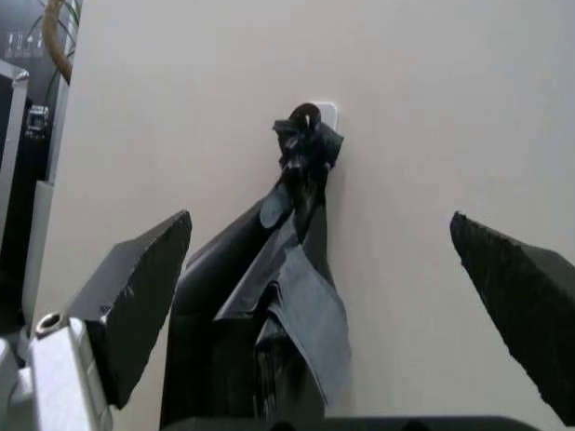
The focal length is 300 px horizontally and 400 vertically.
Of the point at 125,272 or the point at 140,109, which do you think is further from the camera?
the point at 140,109

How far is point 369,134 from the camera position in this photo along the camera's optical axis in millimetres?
370

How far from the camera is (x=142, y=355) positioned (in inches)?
3.21

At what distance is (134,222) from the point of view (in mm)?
531

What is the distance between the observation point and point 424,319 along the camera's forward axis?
12.76 inches

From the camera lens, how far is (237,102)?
46.0 cm

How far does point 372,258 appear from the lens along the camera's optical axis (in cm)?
35.4

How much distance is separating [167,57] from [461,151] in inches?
18.98

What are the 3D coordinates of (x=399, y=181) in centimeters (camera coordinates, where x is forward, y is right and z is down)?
(34.9, 12.9, -3.0)

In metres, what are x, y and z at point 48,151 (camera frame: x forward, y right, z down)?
(1.148, -0.923, -0.186)

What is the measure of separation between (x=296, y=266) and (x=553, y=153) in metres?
0.263

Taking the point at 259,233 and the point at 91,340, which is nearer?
the point at 91,340

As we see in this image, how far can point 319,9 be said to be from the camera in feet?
1.356

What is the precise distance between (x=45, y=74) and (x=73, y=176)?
86.4 centimetres

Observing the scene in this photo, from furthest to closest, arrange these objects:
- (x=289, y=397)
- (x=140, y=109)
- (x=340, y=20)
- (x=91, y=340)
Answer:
(x=140, y=109), (x=340, y=20), (x=289, y=397), (x=91, y=340)

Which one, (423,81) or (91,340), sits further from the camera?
(423,81)

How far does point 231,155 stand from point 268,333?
0.242 meters

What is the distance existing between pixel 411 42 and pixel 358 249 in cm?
19.5

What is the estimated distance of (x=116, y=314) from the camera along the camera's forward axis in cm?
7.0

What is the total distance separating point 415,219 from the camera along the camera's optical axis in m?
0.338

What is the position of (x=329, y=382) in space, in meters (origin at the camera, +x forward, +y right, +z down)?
(0.298, 0.041, 0.123)

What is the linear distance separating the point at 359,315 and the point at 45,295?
25.96 inches

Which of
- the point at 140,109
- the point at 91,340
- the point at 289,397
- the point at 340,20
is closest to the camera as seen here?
the point at 91,340
